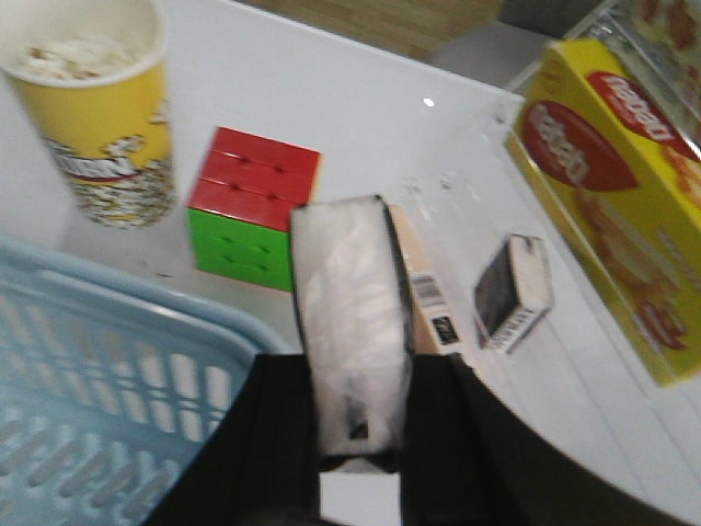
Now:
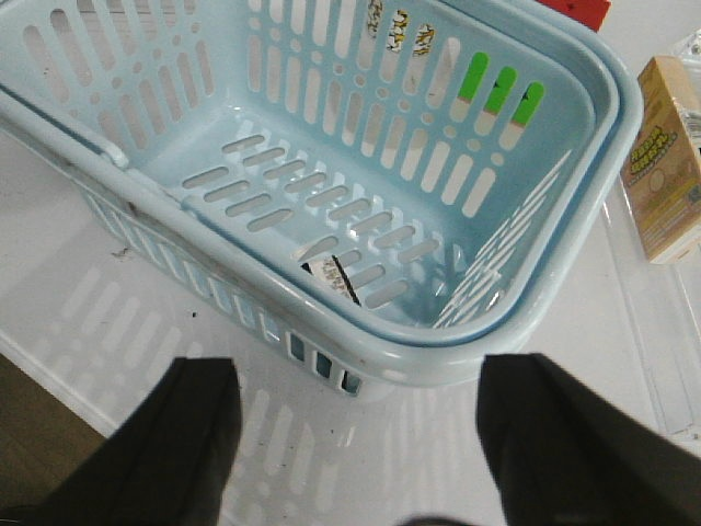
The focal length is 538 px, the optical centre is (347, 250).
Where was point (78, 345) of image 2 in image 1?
out of view
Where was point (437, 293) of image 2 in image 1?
out of view
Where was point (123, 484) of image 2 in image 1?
on the gripper
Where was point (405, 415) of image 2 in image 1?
out of view
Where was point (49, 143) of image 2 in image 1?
out of view
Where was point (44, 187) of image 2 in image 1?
out of view
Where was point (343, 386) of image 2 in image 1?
out of view
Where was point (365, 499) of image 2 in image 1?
out of view
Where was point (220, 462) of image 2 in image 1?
on the gripper
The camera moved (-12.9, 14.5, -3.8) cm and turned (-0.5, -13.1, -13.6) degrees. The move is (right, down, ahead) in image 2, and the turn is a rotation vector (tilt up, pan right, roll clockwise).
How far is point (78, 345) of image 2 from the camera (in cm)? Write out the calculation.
In image 1: out of view, so can't triangulate
Estimated depth ~ 36.8 cm
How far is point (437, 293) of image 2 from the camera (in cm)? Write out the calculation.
In image 1: out of view, so can't triangulate
Estimated depth ~ 40.9 cm
